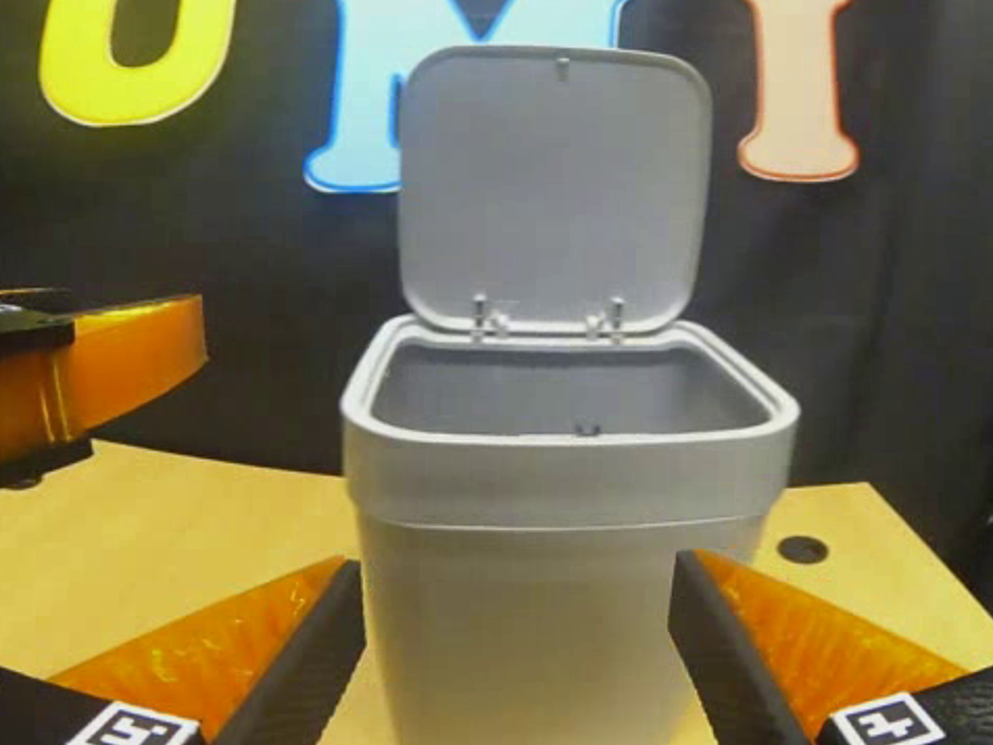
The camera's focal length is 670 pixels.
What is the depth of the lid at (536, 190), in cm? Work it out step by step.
True size ≈ 19.7 cm
Opposite edges: (401, 186), (705, 196)
Size in pixels = √((705 − 401)² + (196 − 186)²) = 304 px
Distance = focal length × true size ÷ size in pixels = 670 × 19.7 ÷ 304 = 43.4 cm
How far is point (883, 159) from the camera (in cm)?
70.8
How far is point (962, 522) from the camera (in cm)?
77.5
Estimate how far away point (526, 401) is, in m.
0.439
